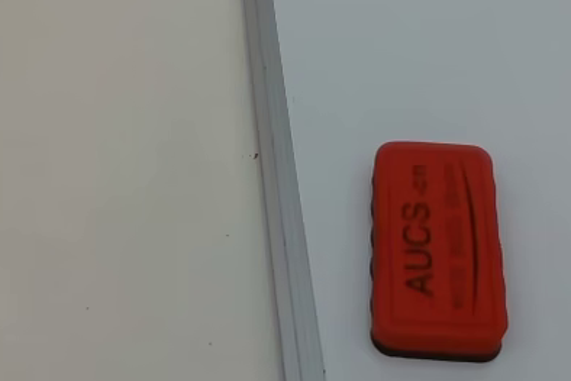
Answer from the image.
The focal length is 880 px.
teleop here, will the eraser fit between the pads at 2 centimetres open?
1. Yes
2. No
2. No
